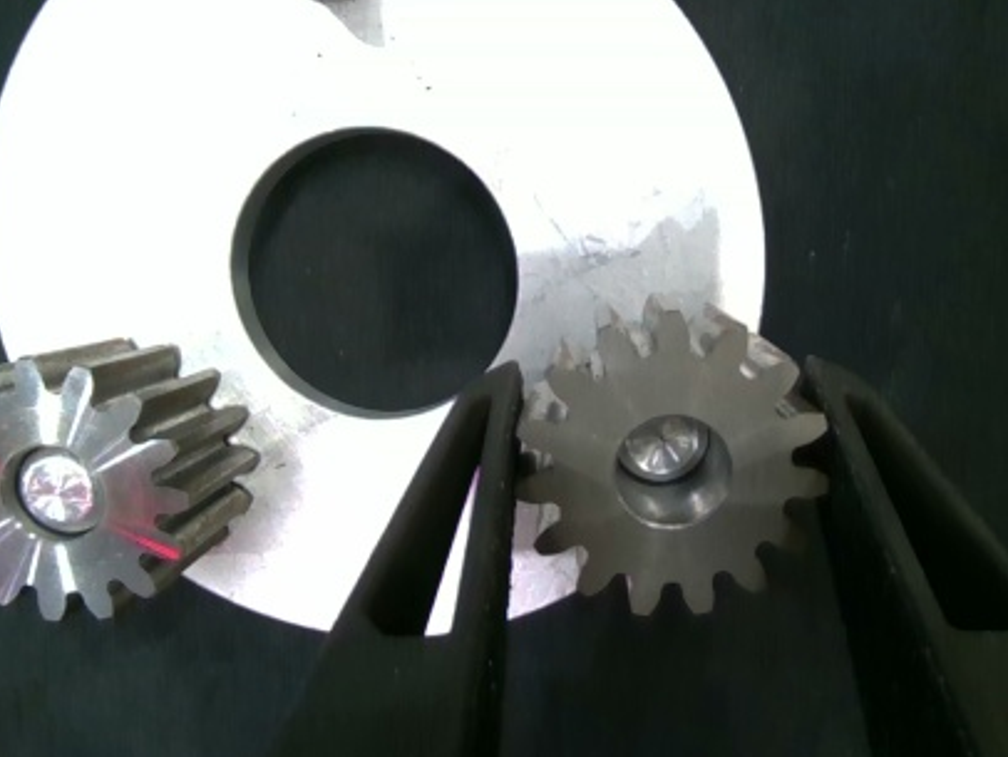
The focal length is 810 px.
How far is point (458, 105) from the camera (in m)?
0.135
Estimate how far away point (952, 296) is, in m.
0.147
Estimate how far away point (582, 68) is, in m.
0.133
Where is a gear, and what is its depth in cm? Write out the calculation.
Location: (90, 465)
Opposite edges: (62, 350), (113, 608)
Size in pixels = √((113 - 62)² + (608 - 350)²) = 263 px
Real size ≈ 4.0 cm
Depth = focal length · real size / size in pixels = 810 · 4.0 / 263 = 12.3 cm
